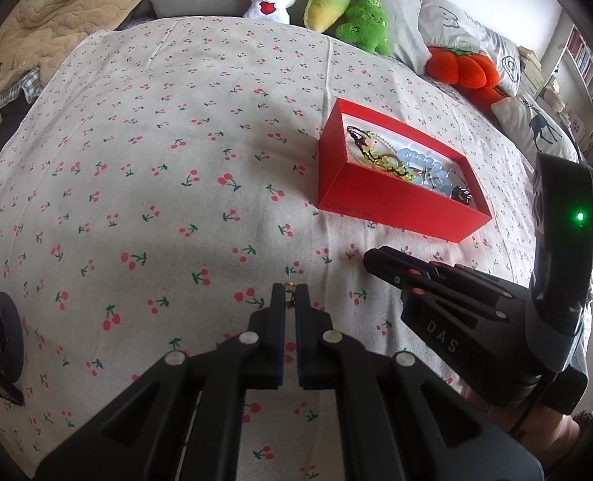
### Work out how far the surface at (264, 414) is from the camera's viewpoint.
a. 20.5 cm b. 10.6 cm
b

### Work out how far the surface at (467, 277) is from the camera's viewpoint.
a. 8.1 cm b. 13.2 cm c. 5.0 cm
b

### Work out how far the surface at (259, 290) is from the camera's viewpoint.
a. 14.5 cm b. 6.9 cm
a

